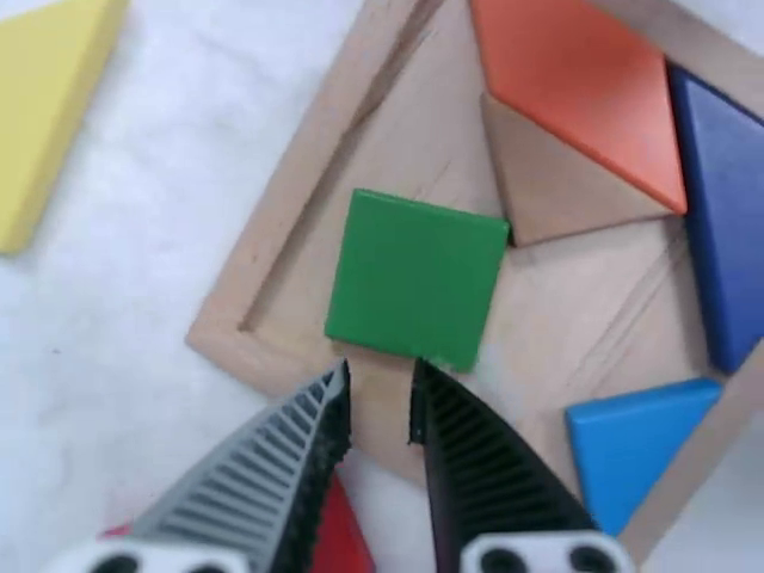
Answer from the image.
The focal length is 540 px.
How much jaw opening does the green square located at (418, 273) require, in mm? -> Around 36 millimeters.
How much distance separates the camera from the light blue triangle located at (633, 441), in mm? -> Around 124 millimeters.
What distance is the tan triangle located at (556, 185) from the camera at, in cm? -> Around 11.8 centimeters.
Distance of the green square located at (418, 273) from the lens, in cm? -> Around 12.4 centimeters.
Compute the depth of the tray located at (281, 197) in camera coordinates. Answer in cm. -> Around 12.5 centimeters.
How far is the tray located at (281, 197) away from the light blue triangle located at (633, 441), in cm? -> Around 9.9 centimeters.
